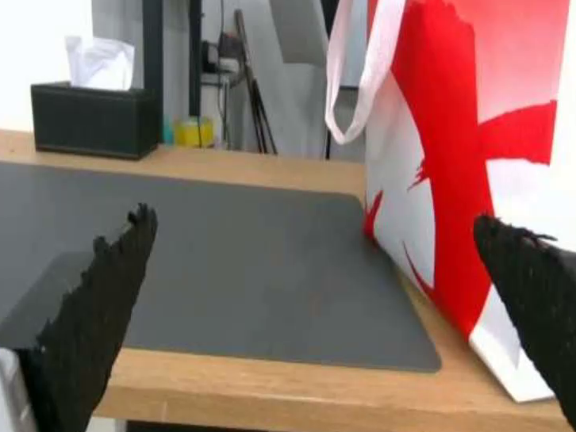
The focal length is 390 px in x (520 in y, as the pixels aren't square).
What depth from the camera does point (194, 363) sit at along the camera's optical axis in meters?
0.287

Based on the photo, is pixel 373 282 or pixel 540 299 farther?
pixel 373 282

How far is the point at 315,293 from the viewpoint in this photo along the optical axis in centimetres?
38.6

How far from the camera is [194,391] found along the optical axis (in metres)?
0.267

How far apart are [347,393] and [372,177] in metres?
0.203

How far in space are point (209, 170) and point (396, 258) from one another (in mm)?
422

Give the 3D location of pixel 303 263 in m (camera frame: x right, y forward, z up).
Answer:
(0.018, 0.436, -0.041)

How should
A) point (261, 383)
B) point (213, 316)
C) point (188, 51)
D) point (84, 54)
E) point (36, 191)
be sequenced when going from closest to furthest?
1. point (261, 383)
2. point (213, 316)
3. point (36, 191)
4. point (84, 54)
5. point (188, 51)

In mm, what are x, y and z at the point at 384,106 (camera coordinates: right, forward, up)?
(89, 357, 76)

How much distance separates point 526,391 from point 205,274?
0.948 ft

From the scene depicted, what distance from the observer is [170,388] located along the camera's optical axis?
0.872 ft

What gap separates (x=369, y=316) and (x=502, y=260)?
25.7cm

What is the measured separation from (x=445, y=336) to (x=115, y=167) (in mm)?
583

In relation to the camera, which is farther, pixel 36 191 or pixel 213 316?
pixel 36 191

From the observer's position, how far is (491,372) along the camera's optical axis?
305mm

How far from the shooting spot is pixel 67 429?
7.6cm

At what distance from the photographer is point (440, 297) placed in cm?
32.9

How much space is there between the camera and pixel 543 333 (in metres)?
0.095

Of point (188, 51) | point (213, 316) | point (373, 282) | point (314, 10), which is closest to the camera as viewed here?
point (213, 316)

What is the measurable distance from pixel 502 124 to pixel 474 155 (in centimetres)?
2.4

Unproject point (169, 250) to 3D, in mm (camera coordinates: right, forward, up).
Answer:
(-134, 433, -30)

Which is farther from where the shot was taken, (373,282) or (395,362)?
(373,282)

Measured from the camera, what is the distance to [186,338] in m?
0.310
